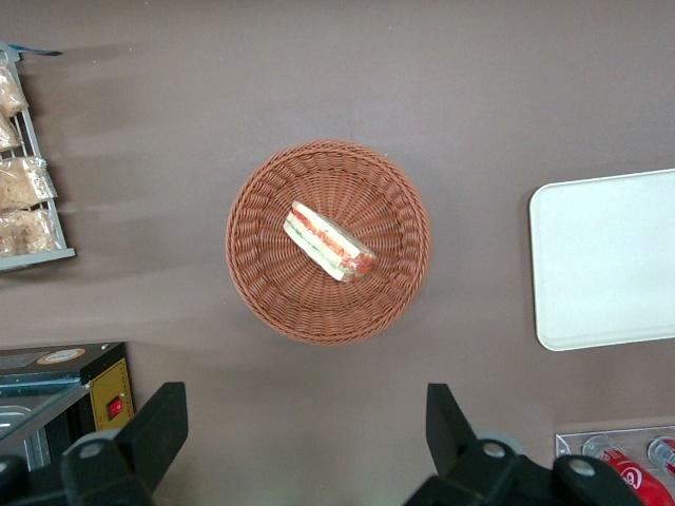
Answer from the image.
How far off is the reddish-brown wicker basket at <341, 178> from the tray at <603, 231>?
41.4 cm

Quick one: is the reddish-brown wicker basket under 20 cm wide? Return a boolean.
false

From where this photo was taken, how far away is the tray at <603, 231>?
63.0 cm

